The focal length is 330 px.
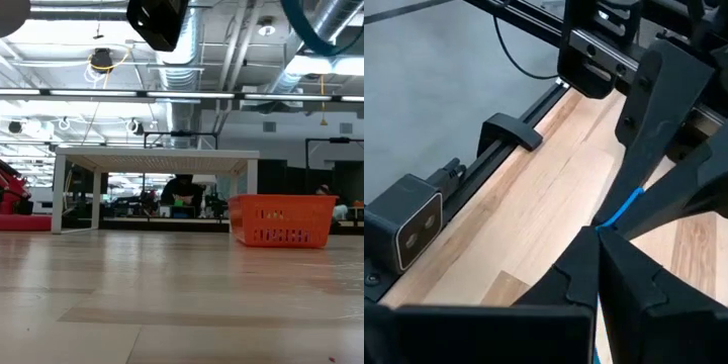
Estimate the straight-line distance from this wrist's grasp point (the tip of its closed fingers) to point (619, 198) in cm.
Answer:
1.7

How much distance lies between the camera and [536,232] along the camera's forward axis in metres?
0.28

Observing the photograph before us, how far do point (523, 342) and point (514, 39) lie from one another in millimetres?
2541

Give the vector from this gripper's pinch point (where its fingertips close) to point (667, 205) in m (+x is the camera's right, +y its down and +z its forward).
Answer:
(0.025, -0.011, 0.004)

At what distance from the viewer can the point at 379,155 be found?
1369 millimetres

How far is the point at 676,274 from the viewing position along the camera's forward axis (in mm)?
292

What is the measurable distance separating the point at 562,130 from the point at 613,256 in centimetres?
31.9

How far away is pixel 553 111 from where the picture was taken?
0.41 metres

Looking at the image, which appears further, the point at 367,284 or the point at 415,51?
the point at 415,51

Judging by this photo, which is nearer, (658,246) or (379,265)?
(379,265)

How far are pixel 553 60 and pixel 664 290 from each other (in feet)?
7.89

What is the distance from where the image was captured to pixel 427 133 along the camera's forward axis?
5.006ft

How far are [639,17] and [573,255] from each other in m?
0.13

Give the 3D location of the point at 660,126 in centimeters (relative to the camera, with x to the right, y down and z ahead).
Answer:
(4.5, -2.1, 12.5)

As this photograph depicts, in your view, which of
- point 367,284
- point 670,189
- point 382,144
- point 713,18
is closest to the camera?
point 670,189

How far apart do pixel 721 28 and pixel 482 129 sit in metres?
0.27

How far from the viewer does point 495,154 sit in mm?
333

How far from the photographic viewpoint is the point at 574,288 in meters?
0.07

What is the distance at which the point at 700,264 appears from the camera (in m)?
0.31

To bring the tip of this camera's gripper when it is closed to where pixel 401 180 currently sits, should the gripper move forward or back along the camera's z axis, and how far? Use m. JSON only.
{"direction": "forward", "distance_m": 0.104}

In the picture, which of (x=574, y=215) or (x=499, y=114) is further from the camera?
(x=499, y=114)

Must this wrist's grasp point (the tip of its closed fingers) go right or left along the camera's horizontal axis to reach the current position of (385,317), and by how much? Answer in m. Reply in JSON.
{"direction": "left", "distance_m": 0.034}

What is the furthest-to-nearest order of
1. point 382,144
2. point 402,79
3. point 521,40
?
point 521,40, point 402,79, point 382,144

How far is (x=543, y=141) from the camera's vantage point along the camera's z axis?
366mm

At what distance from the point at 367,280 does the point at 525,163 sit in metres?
0.17

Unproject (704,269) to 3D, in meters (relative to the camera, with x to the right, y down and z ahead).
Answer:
(0.152, 0.084, 0.305)

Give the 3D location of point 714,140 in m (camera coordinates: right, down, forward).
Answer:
(0.063, -0.015, 0.120)
